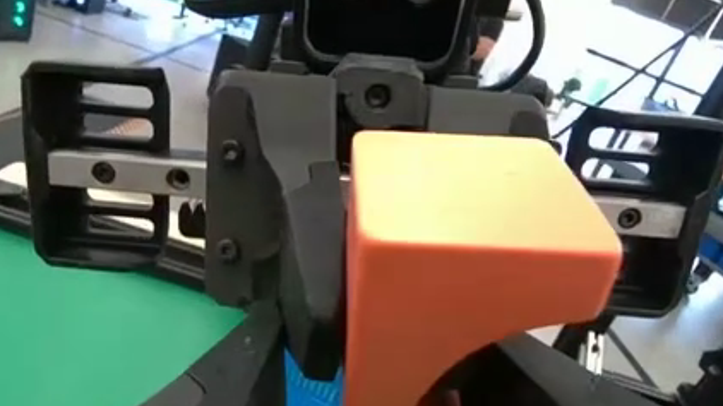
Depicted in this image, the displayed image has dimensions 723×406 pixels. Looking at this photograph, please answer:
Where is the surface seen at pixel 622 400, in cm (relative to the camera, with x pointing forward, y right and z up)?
(6.8, 3.2, -2.4)

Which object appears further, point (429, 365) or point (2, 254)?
point (2, 254)

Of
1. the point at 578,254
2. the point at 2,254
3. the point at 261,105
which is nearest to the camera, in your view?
the point at 578,254

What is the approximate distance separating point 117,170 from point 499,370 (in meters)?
0.113

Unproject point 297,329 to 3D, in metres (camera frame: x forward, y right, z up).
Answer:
(0.092, -0.011, -0.021)

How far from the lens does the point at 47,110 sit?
141mm

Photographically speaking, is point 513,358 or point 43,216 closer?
point 513,358

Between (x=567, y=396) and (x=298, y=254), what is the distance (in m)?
0.049

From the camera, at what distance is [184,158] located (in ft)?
0.496

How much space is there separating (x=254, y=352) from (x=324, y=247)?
0.084 feet

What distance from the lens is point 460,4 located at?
15.7 cm

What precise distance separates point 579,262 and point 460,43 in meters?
0.104

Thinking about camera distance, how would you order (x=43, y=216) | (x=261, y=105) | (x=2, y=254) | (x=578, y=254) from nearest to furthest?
(x=578, y=254) → (x=261, y=105) → (x=43, y=216) → (x=2, y=254)

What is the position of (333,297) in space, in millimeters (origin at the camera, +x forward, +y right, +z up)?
(89, -5, -15)

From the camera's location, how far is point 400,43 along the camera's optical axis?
160mm

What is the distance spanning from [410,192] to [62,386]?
0.418m

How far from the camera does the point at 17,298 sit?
458 mm

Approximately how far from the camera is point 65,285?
49.9 centimetres

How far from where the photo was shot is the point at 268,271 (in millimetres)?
133

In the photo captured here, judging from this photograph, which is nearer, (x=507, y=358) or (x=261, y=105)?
(x=507, y=358)

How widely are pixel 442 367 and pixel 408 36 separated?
108mm

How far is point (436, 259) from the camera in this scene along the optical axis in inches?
2.69

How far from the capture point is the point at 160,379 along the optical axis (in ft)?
1.447
